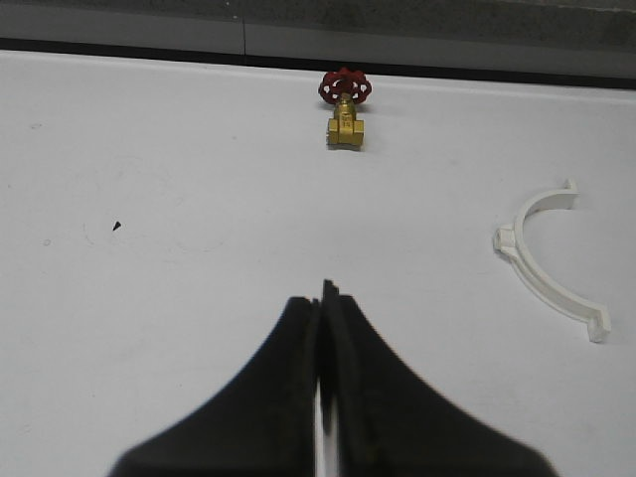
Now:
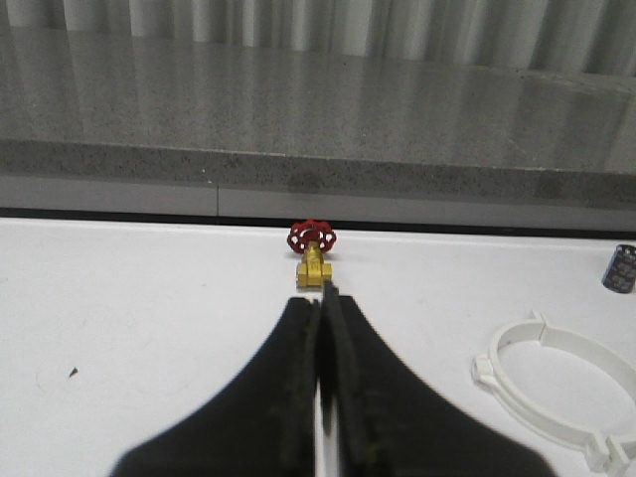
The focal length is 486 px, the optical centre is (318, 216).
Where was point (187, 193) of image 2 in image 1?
[211, 28]
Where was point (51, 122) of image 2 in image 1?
out of view
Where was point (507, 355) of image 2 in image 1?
[532, 224]
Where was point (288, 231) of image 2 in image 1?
[321, 77]
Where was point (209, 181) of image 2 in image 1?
[234, 16]
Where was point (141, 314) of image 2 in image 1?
[174, 168]
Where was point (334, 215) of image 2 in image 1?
[372, 57]
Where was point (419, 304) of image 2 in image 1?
[452, 166]
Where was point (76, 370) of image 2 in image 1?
[118, 223]
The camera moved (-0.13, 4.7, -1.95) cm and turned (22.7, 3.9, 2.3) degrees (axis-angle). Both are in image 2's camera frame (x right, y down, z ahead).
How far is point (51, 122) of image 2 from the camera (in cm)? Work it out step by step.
Same point in image 1: out of view, so can't triangulate
Depth ≈ 55.4 cm
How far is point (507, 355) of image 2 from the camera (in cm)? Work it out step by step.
Same point in image 1: (532, 224)
Lens distortion: small
Corrected for the turn = (532, 224) rotated by (-22.7, -3.9, -2.3) degrees = (514, 417)
Parallax in y = 417 - 355 = 62 px
Pixels from centre = 417 - 216 = 201 px
Depth = (focal length * move down - pixels from centre * move ahead) / parallax = (486 * 4.7 - 201 * (-1.95)) / 62 = (2284.2 - (-391.95)) / 62 = 2676.15 / 62 = 43.2 cm
